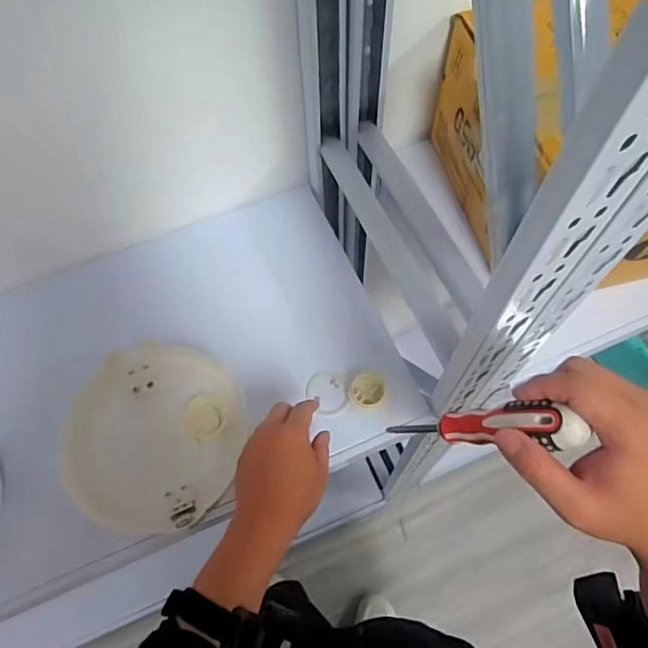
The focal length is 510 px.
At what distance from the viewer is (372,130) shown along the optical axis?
716 millimetres

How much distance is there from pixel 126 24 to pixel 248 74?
16.2cm

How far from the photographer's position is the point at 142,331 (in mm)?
754

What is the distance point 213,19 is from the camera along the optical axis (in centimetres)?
66.3

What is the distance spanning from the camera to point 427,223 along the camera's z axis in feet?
2.118

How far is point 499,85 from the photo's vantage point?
311mm

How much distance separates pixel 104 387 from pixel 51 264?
243mm

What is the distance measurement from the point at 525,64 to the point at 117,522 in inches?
22.89

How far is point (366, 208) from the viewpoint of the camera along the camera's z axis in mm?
669

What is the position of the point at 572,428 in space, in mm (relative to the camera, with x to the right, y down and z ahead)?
(152, 64, 314)

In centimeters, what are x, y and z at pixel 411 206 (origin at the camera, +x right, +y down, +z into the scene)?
(11.2, -15.0, 65.8)

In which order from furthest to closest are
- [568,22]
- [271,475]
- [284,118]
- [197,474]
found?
[284,118]
[197,474]
[271,475]
[568,22]

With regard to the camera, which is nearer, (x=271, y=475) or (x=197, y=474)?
(x=271, y=475)

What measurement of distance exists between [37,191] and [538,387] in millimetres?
671

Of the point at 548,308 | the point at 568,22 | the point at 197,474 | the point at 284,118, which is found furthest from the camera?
the point at 284,118

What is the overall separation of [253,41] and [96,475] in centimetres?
58.1

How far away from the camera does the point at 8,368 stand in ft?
2.270

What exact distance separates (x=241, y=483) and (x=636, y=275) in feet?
2.693

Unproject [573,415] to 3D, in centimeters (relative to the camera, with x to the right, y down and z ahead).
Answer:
(15.2, 5.6, 31.3)

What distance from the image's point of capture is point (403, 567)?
1.446 m

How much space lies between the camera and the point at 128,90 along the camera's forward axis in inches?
26.98

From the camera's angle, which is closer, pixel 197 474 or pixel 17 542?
pixel 197 474

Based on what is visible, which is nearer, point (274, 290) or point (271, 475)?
point (271, 475)
